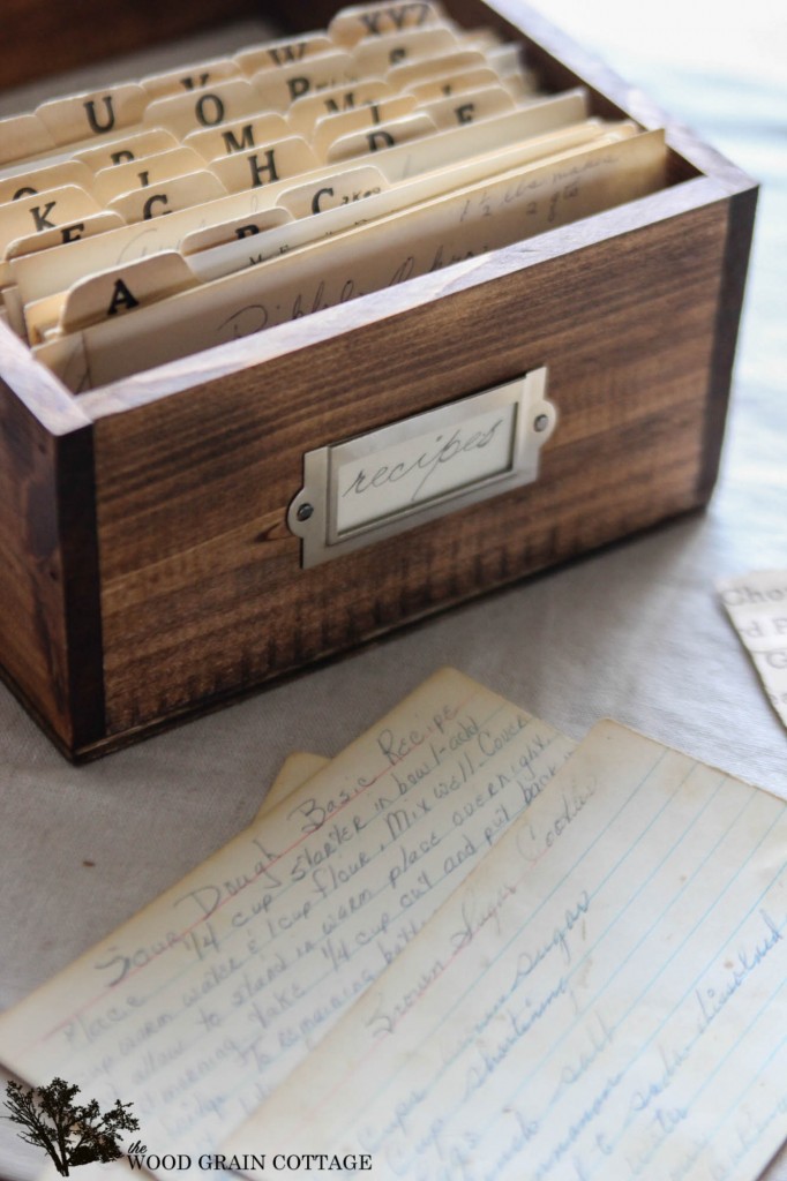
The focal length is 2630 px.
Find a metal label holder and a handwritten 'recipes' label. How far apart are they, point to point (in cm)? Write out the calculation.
Metal label holder: at (420, 468), depth: about 56.3 cm
Handwritten 'recipes' label: at (425, 468), depth: about 56.4 cm
Offset in the image plane: about 0.1 cm
Depth offset = 56.4 - 56.3 = 0.1 cm
Total distance = sqrt(offset in the image plane^2 + depth offset^2) = sqrt(0.1^2 + 0.1^2) = 0.1 cm
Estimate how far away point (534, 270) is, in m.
0.552
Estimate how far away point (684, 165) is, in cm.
58.4
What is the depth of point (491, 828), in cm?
54.6
